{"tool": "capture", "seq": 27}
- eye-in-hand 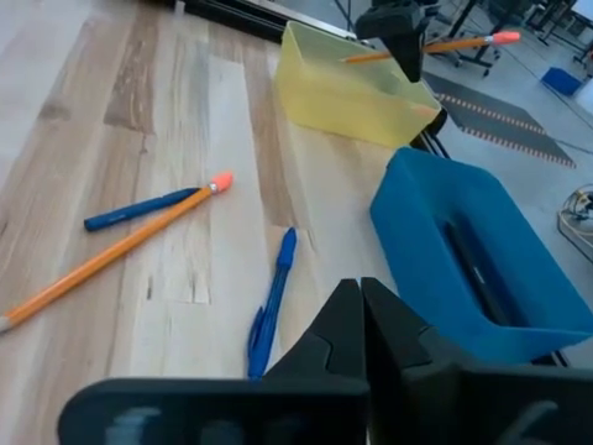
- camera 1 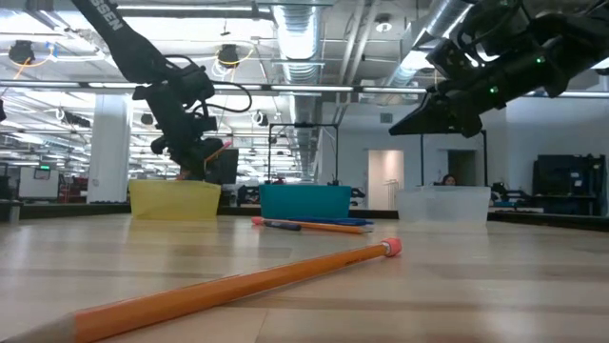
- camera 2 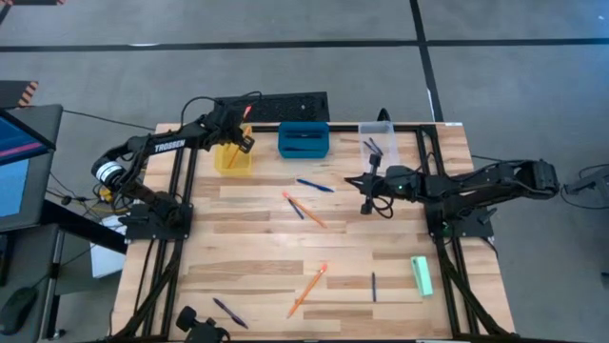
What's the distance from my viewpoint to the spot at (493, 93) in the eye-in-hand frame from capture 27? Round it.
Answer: 4.15 metres or so.
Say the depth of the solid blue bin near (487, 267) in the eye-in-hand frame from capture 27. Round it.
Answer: Its depth is about 0.38 metres.
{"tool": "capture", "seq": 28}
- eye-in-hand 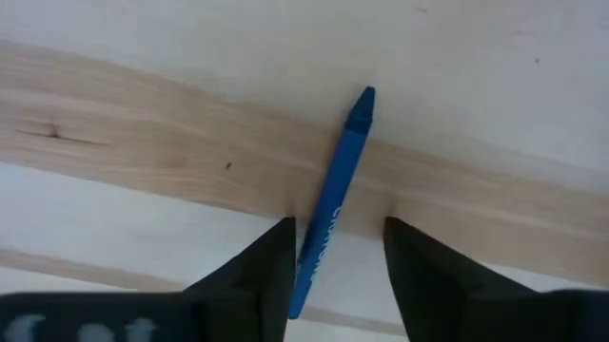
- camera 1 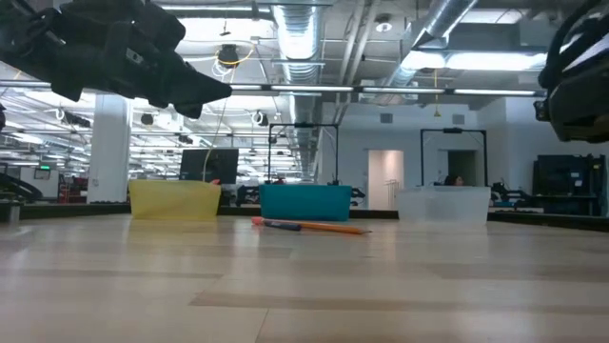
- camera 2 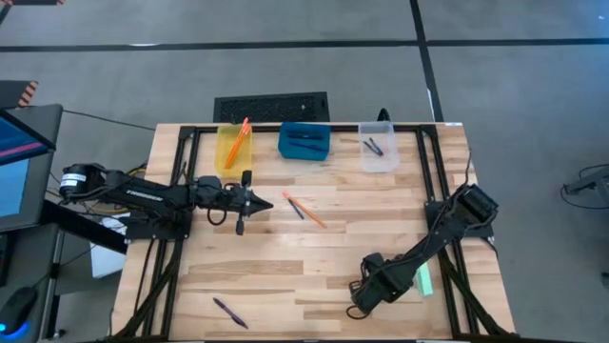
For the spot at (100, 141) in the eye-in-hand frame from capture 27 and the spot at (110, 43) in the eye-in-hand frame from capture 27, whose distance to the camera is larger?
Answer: The spot at (110, 43) in the eye-in-hand frame from capture 27 is further.
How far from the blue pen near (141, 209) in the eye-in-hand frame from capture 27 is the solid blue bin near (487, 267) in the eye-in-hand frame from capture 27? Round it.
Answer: It's about 0.31 metres.
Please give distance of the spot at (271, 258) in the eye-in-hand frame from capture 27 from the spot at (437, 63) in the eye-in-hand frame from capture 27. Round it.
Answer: It comes to 4.45 metres.
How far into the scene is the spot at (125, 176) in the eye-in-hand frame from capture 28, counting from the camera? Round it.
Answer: Roughly 0.10 metres from the viewpoint.
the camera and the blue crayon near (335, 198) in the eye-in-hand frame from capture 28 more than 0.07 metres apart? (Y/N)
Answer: Y
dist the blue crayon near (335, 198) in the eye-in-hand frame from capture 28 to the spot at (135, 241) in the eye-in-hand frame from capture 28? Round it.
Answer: Approximately 0.08 metres.
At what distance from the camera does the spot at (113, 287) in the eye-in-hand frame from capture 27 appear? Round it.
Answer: Around 0.24 metres.
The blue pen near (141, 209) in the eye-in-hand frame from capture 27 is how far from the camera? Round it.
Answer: Roughly 0.28 metres from the viewpoint.
